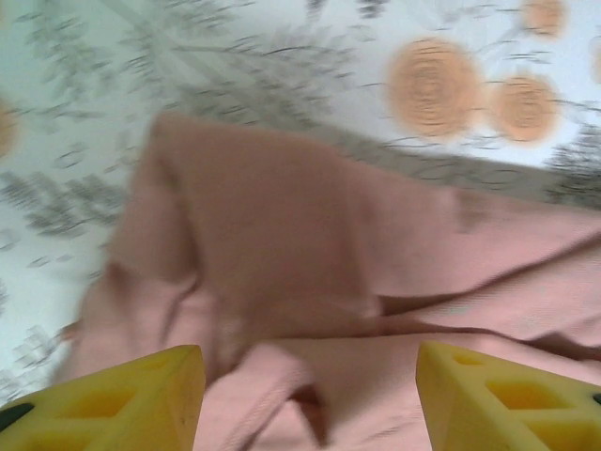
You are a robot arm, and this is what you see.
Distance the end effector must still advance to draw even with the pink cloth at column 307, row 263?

3.4 cm ahead.

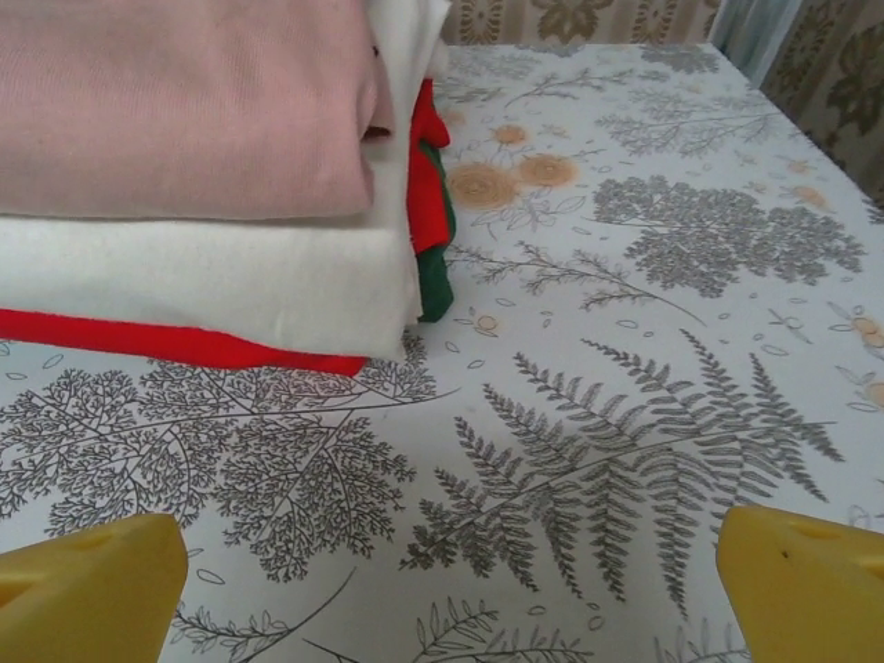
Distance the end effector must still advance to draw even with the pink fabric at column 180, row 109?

5.2 cm ahead.

